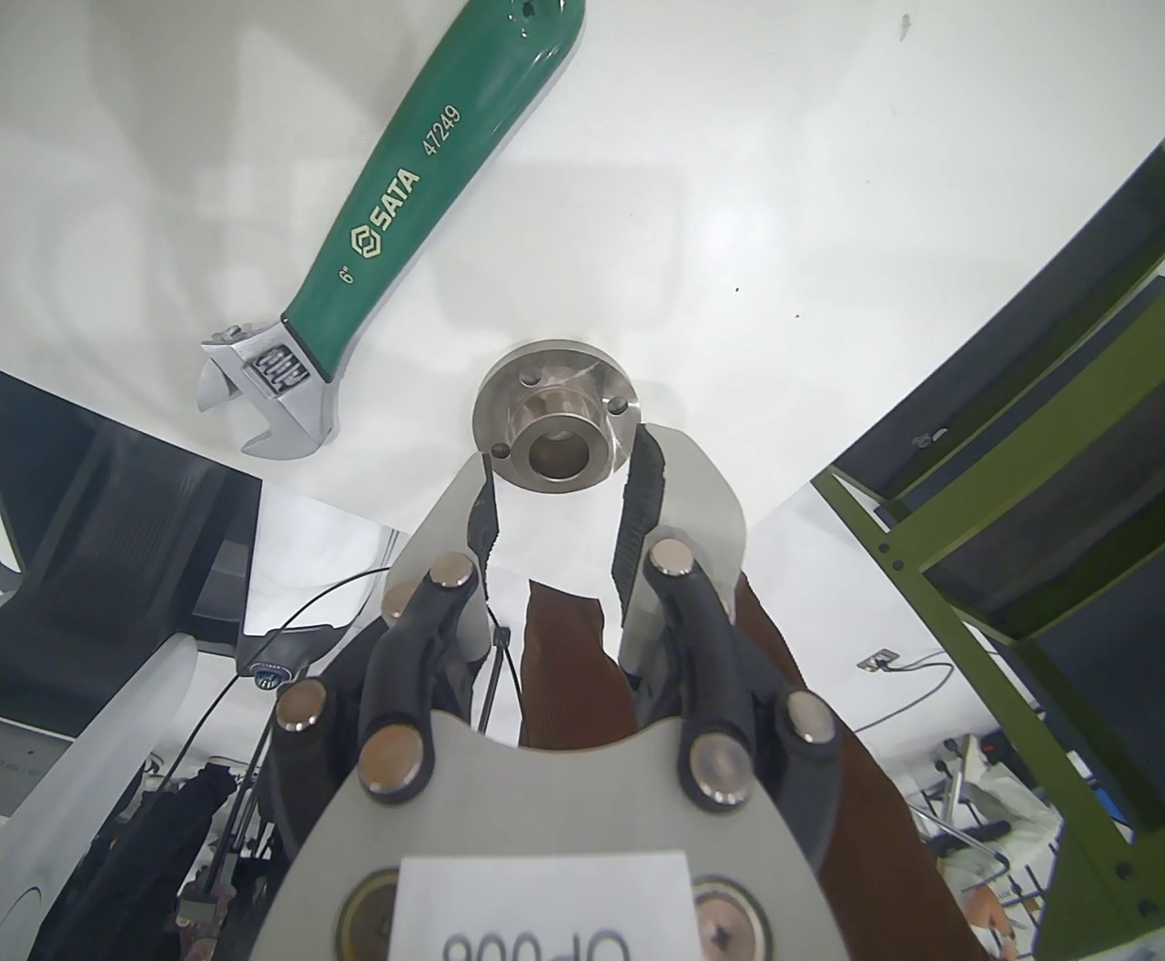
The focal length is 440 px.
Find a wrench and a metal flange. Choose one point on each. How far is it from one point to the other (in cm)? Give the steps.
Wrench: pixel (400, 209), depth ≈ 10.1 cm
Metal flange: pixel (554, 419), depth ≈ 12.5 cm
Offset in the image plane ≈ 5.9 cm
Depth offset = 12.5 - 10.1 = 2.4 cm
Straight-line distance = sqrt(offset in the image plane^2 + depth offset^2) = sqrt(5.9^2 + 2.4^2) = 6.4 cm
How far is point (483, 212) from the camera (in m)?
0.110
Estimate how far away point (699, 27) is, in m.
0.089
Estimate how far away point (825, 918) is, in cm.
4.4
